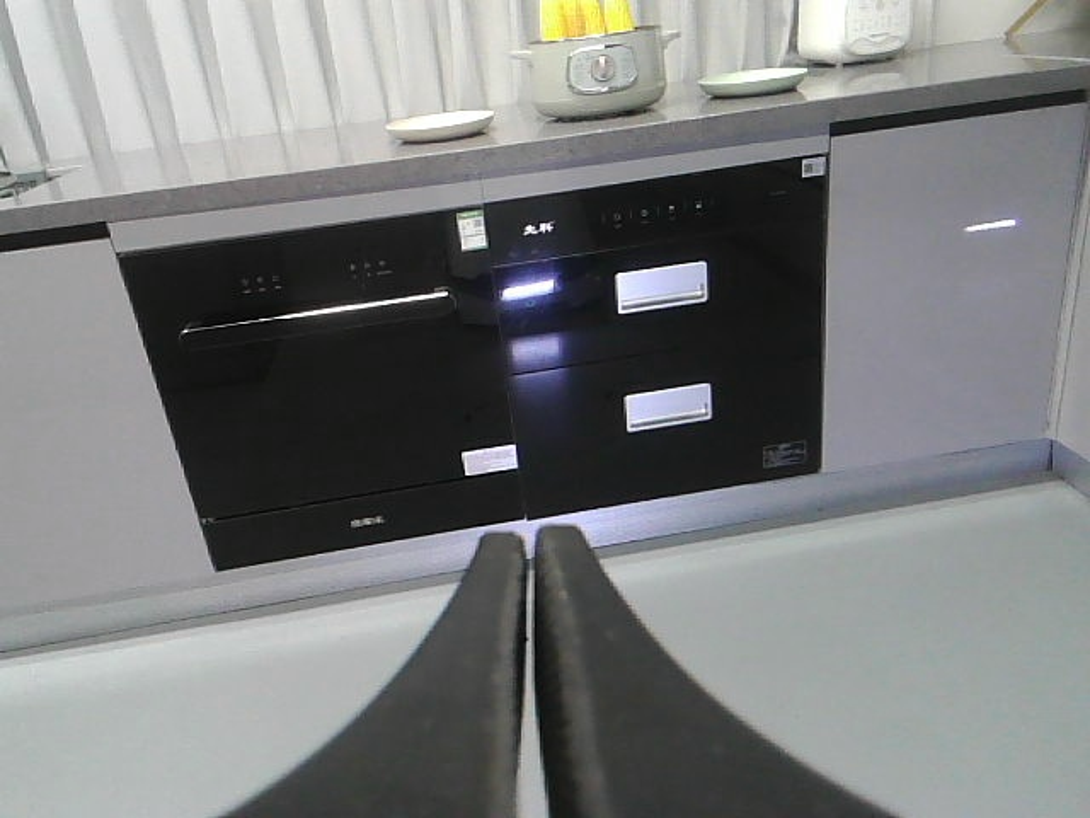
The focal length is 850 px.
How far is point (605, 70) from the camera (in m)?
1.414
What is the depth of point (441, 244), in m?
1.405
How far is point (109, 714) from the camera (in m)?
1.433
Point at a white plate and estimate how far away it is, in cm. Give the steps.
Pixel: (455, 123)
Endpoints: (391, 132), (490, 120)
Apparent size = √((490 − 391)² + (132 − 120)²) = 100 px
True size ≈ 17.1 cm
Depth = focal length × true size / apparent size = 850 × 17.1 / 100 = 145.4 cm
